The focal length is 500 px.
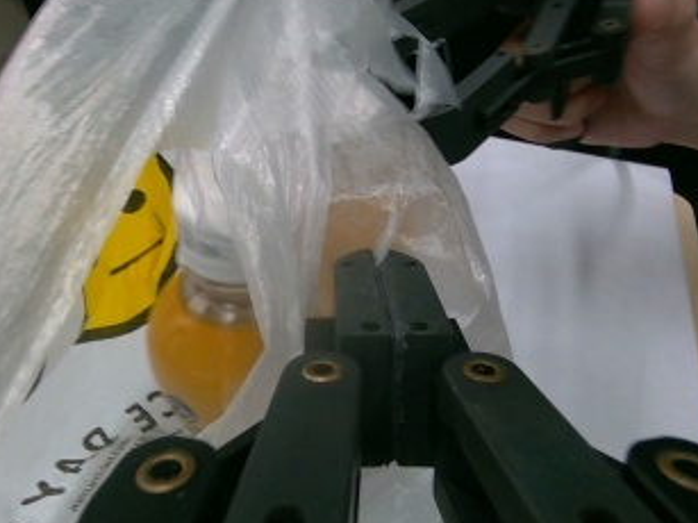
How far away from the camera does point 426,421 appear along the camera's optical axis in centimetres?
8.0

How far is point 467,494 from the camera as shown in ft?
0.224

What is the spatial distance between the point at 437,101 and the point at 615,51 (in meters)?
0.077

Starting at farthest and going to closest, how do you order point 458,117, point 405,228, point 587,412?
point 587,412, point 458,117, point 405,228

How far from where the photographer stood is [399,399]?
0.080 metres

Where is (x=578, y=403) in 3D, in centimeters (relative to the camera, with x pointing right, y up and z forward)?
(12.4, -7.7, 27.2)

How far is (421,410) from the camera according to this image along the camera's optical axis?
0.262 ft

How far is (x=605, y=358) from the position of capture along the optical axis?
11.65 inches

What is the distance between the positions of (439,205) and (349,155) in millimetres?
26

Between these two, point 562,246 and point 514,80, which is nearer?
point 514,80

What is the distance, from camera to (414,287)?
9.5cm

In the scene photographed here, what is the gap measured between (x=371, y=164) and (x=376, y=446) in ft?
0.238

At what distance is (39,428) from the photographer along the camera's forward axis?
9.65 inches

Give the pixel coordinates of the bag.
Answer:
(107, 135)

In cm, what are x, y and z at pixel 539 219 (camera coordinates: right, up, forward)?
(15.2, 3.4, 40.0)

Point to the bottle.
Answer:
[205,339]

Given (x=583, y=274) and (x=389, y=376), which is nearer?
(x=389, y=376)

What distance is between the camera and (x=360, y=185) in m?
0.124

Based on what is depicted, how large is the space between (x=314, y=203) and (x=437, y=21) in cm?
14.7
